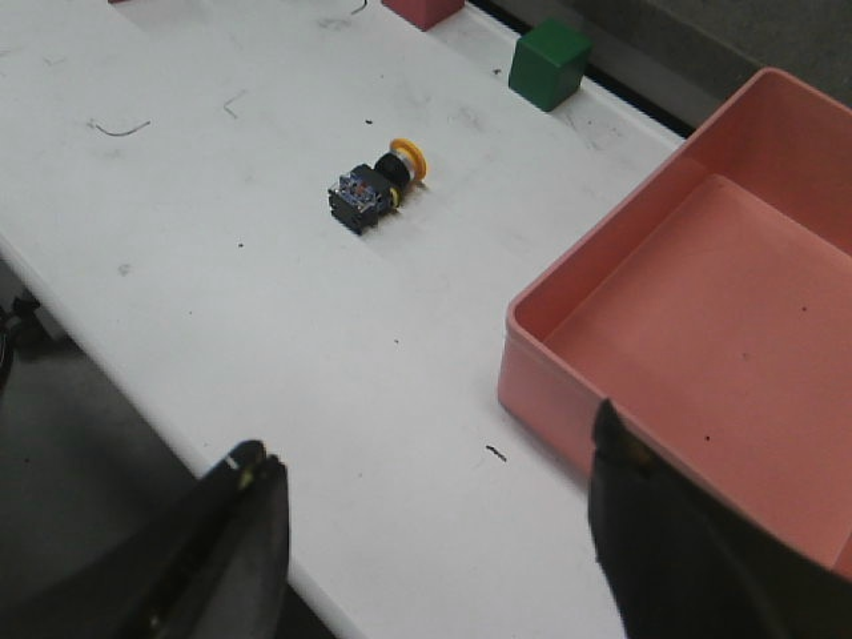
range to the pink bin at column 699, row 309 from gripper tips (m): 0.42
